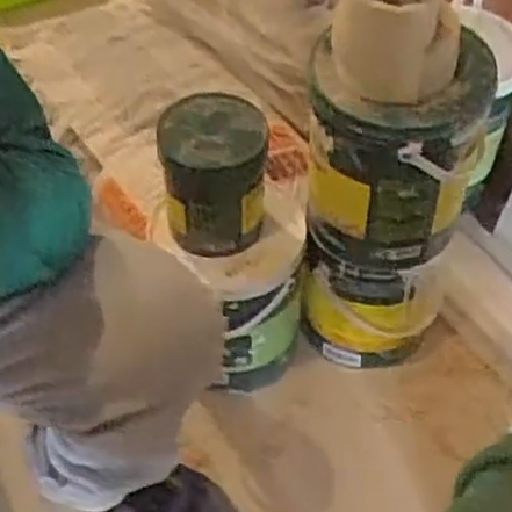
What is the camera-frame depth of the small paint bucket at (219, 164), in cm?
91.5
